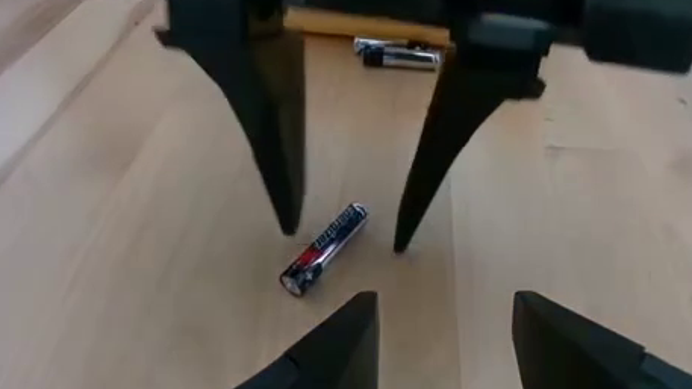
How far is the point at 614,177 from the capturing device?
21.1 centimetres

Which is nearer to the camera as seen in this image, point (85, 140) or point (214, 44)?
point (214, 44)

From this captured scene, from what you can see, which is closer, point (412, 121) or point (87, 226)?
point (87, 226)

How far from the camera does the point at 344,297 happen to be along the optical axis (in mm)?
170

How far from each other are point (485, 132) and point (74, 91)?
0.209m

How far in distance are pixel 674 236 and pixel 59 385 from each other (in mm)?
224

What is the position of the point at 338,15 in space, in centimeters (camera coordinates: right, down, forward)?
(-0.3, -10.1, 28.7)

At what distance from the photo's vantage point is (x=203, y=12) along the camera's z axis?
143 millimetres

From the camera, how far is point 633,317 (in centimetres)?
15.8

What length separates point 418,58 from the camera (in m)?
0.278

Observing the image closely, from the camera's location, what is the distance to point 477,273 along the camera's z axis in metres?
0.175

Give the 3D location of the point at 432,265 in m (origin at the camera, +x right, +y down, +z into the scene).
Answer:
(0.032, 0.026, 0.178)

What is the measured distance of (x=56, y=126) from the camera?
9.73 inches

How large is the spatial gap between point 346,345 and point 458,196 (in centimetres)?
13.9

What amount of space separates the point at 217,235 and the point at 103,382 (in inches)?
2.49

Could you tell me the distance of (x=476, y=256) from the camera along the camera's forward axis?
0.181 m

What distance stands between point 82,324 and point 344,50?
201mm

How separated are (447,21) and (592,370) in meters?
0.107

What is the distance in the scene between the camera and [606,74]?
27.6cm

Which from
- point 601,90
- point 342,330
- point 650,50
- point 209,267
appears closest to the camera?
point 342,330

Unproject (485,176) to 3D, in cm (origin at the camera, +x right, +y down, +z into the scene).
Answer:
(6.2, -0.8, 21.3)

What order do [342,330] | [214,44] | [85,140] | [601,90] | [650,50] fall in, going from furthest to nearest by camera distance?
[601,90]
[85,140]
[214,44]
[650,50]
[342,330]

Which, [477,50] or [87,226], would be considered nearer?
[477,50]
